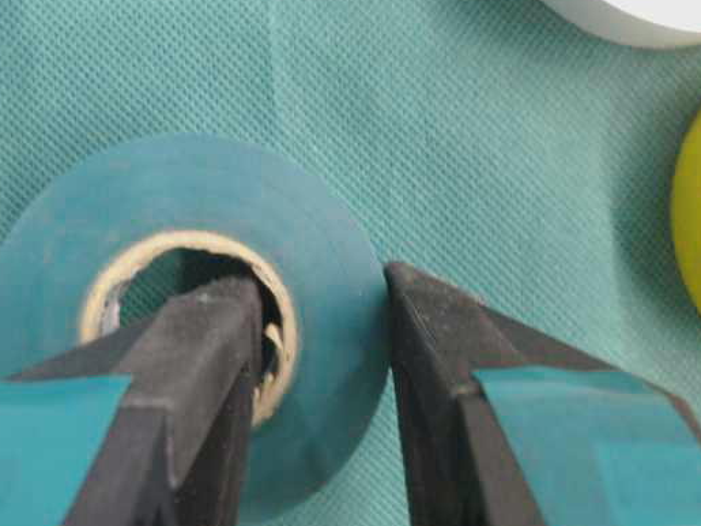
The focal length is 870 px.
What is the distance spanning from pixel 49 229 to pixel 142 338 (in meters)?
0.044

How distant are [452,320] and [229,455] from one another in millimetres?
36

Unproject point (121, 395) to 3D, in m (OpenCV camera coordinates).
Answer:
(-0.022, 0.013, 0.083)

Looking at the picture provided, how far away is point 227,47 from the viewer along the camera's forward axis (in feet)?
0.519

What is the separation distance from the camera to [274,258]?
0.471ft

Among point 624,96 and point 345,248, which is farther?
point 624,96

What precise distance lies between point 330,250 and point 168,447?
68 millimetres

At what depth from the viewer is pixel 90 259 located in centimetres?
14.0

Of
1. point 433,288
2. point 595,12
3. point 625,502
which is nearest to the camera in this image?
point 625,502

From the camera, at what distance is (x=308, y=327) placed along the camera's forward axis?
0.147m

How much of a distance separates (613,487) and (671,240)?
0.365ft

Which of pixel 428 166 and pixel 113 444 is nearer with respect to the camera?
pixel 113 444

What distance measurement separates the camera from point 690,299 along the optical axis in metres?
0.173

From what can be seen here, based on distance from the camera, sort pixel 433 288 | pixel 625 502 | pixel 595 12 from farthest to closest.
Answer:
pixel 595 12 > pixel 433 288 > pixel 625 502

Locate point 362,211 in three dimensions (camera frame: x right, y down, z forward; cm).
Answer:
(0.2, -1.0, 16.4)

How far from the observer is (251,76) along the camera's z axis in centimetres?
15.9

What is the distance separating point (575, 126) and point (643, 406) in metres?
0.094

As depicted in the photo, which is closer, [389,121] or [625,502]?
[625,502]

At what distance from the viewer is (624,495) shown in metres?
0.069

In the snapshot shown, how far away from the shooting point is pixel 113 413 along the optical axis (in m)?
0.080

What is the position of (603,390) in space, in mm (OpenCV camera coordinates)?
(25, 13, 88)

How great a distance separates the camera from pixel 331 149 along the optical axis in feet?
0.533
